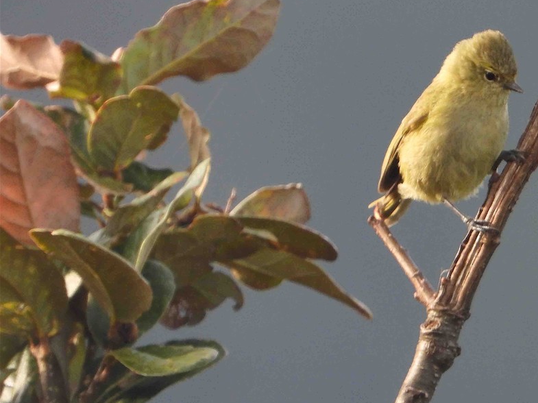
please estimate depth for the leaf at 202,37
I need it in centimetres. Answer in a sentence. The estimated depth of the leaf at 202,37 from the camera is 46.0 centimetres.
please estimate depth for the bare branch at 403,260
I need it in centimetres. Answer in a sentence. The estimated depth of the bare branch at 403,260 from the camera is 45.4 centimetres.
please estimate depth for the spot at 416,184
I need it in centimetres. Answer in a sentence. The estimated depth of the spot at 416,184 from the camera is 60.4 centimetres.
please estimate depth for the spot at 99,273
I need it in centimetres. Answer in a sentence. The estimated depth of the spot at 99,273 from the camera is 40.7 centimetres.
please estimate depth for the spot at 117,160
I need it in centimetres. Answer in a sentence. The estimated depth of the spot at 117,160 from the camera is 45.4 centimetres.
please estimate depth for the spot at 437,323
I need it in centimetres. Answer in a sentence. The estimated depth of the spot at 437,323 from the camera is 41.2 centimetres.
